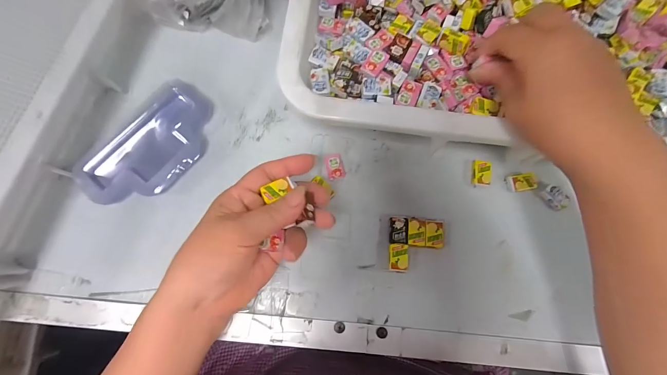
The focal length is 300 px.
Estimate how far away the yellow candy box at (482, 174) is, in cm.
30.4
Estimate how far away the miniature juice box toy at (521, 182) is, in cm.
30.2
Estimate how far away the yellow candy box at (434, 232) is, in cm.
29.0
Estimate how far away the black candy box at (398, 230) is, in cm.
29.2
